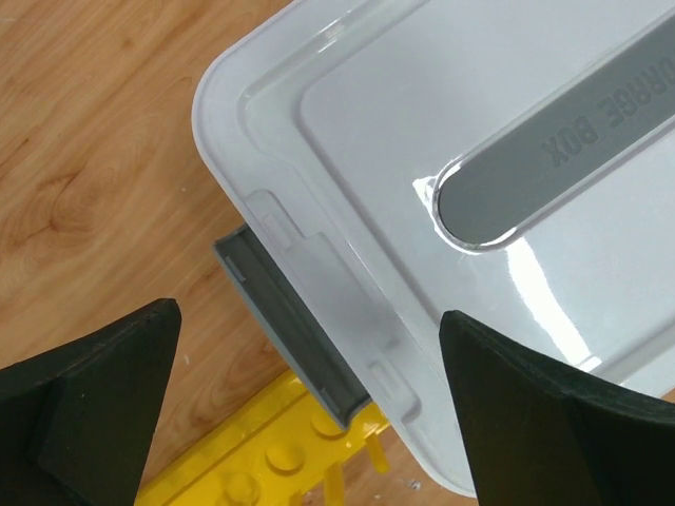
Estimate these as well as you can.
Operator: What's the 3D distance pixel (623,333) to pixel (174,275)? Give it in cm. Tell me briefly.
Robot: Looks like 27.3 cm.
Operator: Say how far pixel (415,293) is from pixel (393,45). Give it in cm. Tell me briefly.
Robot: Approximately 9.4 cm.
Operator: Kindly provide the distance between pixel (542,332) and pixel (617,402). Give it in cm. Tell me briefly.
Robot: Roughly 10.4 cm in a straight line.
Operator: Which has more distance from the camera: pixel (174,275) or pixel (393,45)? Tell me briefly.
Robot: Pixel (174,275), it's more distant.
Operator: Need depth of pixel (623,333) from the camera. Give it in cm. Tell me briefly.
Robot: Approximately 17.9 cm.
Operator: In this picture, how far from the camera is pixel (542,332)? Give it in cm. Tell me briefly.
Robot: Approximately 17.8 cm.
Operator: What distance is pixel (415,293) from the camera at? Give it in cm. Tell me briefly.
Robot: Its depth is about 17.7 cm.
